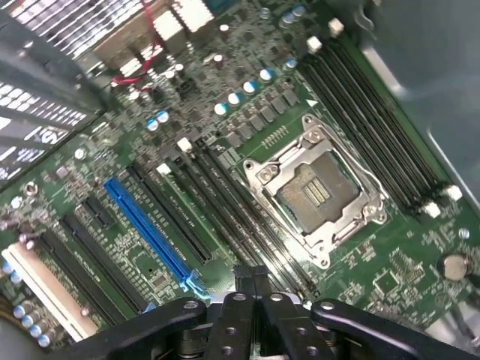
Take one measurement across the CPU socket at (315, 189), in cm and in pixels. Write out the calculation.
Physical size ≈ 7.6 cm
Opposite edges: (278, 223), (354, 155)
Apparent size = √((354 - 278)² + (223 - 155)²) = 102 px
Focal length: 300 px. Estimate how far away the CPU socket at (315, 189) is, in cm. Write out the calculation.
Depth = focal length × physical size / apparent size = 300 × 7.6 / 102 = 22.4 cm
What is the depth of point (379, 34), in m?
0.200
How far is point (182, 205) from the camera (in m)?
0.221
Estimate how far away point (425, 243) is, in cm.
23.1
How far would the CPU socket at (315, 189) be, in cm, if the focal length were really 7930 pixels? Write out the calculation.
Depth = focal length × physical size / apparent size = 7930 × 7.6 / 102 = 590.9 cm
